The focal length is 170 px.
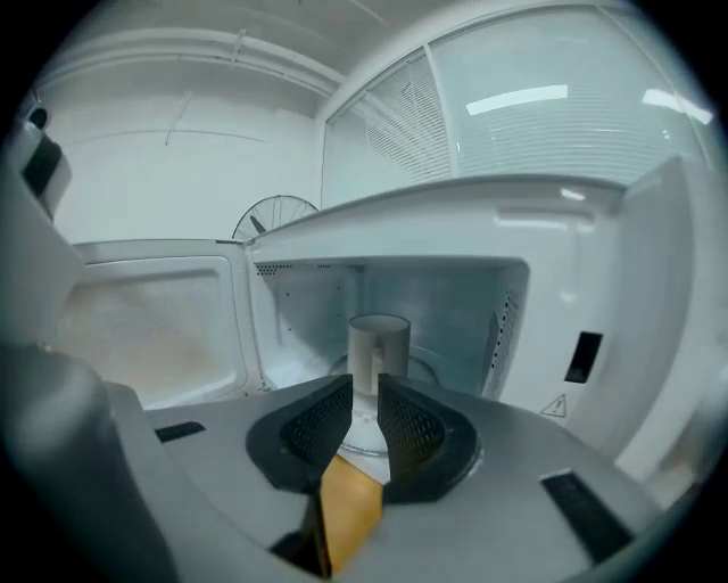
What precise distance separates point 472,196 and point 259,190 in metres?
1.675

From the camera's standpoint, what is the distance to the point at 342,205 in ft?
0.333

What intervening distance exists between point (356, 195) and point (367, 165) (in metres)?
0.198

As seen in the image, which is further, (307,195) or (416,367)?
(307,195)

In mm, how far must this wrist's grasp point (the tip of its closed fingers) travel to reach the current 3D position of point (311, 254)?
93

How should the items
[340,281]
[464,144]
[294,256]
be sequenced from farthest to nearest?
[464,144] → [340,281] → [294,256]

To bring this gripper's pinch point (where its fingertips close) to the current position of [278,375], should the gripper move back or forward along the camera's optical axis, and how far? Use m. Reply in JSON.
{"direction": "forward", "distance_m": 0.136}

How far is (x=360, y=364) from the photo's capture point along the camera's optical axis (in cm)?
19.4

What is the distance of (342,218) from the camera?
10.6 centimetres

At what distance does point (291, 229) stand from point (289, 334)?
0.204 m

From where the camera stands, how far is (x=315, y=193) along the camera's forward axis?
135.8cm

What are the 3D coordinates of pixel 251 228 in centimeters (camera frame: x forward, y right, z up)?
(100.4, -76.7, 42.0)

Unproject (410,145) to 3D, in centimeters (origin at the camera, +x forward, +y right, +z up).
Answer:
(69.9, 22.5, 73.1)

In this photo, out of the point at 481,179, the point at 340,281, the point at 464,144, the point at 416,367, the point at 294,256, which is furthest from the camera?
the point at 464,144

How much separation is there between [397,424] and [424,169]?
89.7cm

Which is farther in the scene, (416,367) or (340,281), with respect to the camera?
(340,281)

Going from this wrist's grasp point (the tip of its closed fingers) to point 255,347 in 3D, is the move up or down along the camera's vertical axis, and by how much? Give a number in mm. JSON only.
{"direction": "down", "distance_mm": 35}

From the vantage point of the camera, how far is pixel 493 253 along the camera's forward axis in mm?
61

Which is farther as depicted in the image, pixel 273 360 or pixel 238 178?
pixel 238 178

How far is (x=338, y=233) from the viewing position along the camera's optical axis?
0.111 m

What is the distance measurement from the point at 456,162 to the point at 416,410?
820 mm

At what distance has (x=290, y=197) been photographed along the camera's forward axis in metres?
0.969

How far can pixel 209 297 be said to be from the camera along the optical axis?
180 millimetres

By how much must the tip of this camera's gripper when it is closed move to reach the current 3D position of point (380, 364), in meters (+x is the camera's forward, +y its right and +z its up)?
(0.079, 0.024, -0.031)

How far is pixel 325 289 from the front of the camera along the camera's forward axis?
35.1 cm

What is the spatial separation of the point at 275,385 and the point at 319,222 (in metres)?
0.241

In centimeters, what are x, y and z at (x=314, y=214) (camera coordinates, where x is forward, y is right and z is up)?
(11.9, -3.8, 5.6)
